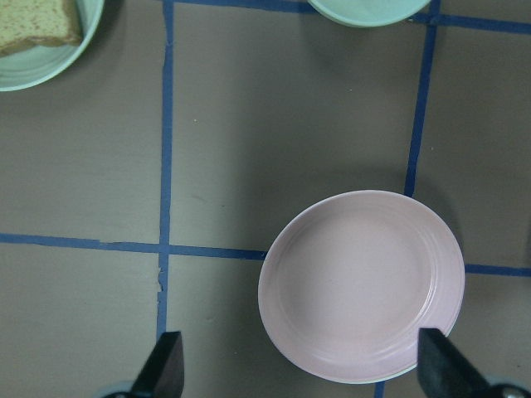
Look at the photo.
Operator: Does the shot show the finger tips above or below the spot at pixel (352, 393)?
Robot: above
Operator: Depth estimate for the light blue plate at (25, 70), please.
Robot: approximately 0.362 m
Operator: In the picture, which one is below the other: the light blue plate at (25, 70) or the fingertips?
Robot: the fingertips
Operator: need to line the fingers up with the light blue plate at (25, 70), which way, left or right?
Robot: left
